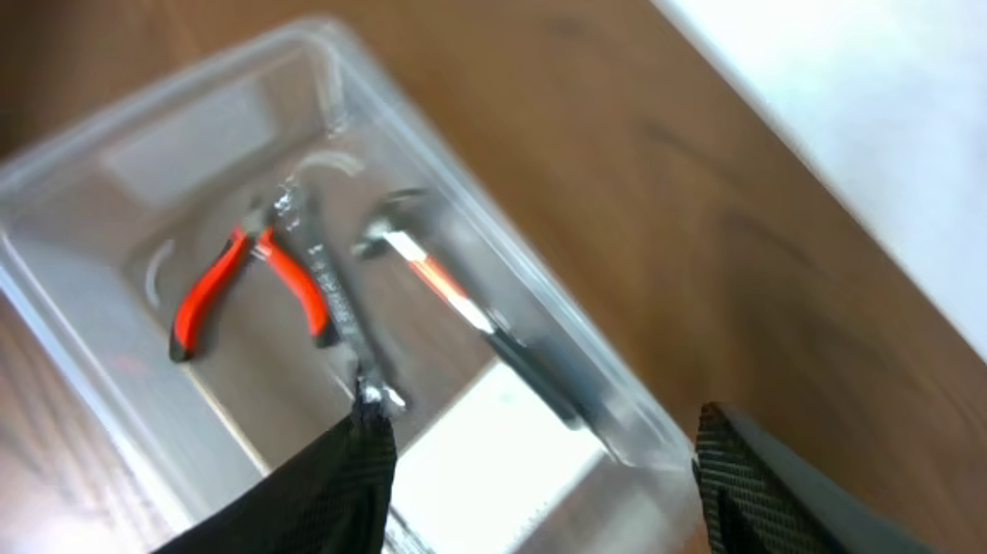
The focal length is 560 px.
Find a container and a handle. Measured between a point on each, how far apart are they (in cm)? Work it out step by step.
Container: pixel (127, 195), depth ≈ 31.1 cm
Handle: pixel (211, 286), depth ≈ 33.9 cm
Gap across the image ≈ 6.2 cm
Depth gap = 33.9 - 31.1 = 2.8 cm
Distance = sqrt(gap across the image^2 + depth gap^2) = sqrt(6.2^2 + 2.8^2) = 6.8 cm
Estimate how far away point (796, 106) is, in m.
0.436
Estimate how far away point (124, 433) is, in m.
0.312
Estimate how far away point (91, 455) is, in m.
0.306
